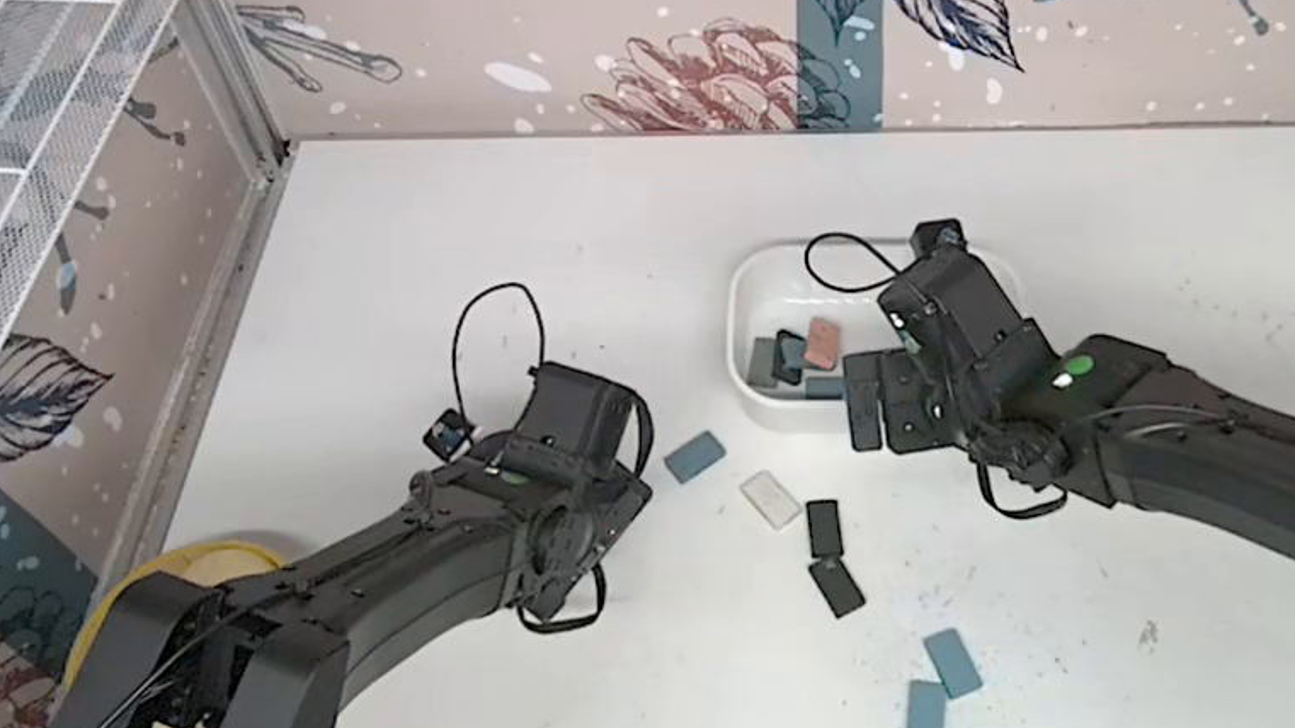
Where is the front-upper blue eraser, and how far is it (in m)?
(953, 664), 0.893 m
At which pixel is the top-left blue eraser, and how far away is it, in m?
(700, 451), 0.998 m
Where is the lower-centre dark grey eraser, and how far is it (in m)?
(836, 587), 0.925 m
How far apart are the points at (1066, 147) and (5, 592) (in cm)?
97.1
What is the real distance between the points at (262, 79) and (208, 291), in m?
0.215
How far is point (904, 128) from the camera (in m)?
1.278
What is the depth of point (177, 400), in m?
1.100
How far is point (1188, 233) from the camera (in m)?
1.161
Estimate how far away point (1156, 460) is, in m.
0.589
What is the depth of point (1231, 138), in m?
1.260
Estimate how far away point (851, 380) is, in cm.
81.7
